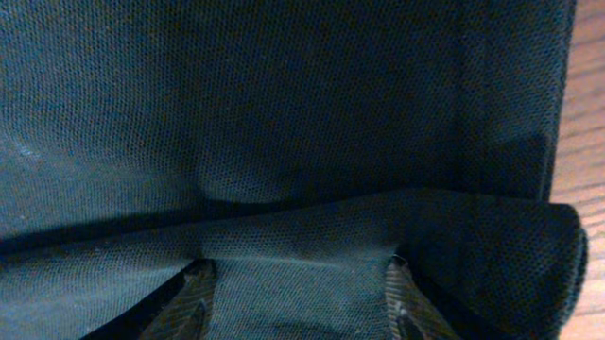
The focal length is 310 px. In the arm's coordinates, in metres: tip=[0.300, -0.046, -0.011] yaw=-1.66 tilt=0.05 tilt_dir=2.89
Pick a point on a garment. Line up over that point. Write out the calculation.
Garment: pixel (285, 138)
Spot straight below the gripper: (299, 278)
Offset right in the picture: about -0.004 m
Offset up in the picture: about 0.045 m
Picture right, in the arm's axes = (cos(yaw), sin(yaw)) = (cos(-1.66), sin(-1.66)) = (-0.089, -0.996)
Picture up, in the arm's axes = (-sin(yaw), cos(yaw)) = (0.996, -0.089)
Move = offset right * picture right + offset up * picture up = -0.004 * (-0.089, -0.996) + 0.045 * (0.996, -0.089) = (0.045, 0.000) m
New position = tip + move = (0.300, -0.046) + (0.045, 0.000) = (0.345, -0.046) m
Distance to move = sqrt(0.045^2 + 0.000^2) = 0.045 m
Lined up before moving (within 0.02 m)? 0.045 >= 0.02, so no
